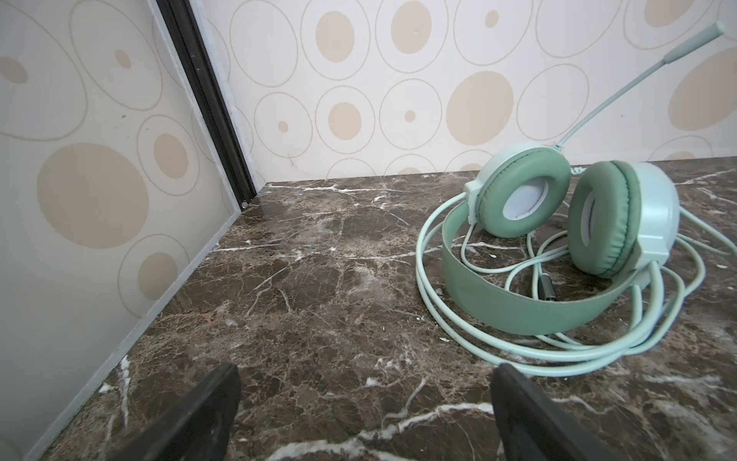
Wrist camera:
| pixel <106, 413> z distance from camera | 198 millimeters. |
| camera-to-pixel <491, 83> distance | 401 millimeters. |
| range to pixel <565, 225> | 321 millimeters. |
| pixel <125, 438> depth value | 184 millimeters. |
